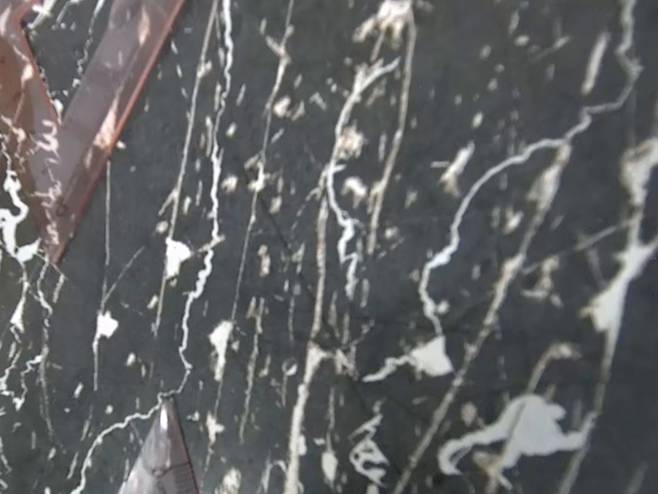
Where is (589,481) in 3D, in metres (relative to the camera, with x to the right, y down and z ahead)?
(0.038, 0.033, 0.080)

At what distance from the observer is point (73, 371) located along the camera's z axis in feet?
0.298

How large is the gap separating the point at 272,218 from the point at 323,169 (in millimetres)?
12

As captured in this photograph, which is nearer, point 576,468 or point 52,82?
point 576,468

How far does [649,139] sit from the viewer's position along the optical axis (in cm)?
8.6

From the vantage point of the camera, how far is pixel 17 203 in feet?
0.322

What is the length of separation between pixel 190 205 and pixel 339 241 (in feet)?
0.096

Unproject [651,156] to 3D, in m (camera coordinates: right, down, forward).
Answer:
(0.045, -0.011, 0.086)

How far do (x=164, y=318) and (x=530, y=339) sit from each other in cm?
6.3

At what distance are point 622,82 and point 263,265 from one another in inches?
2.34

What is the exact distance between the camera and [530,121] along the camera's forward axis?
0.088 m

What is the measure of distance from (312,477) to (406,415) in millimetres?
19

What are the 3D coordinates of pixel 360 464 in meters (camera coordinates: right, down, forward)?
(0.005, 0.035, 0.082)

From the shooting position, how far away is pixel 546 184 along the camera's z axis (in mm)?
87

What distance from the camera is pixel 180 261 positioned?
0.300 ft

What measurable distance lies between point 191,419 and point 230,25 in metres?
0.069

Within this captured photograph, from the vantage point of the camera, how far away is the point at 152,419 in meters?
0.087

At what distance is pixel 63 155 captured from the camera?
9.8cm

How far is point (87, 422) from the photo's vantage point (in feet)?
0.290
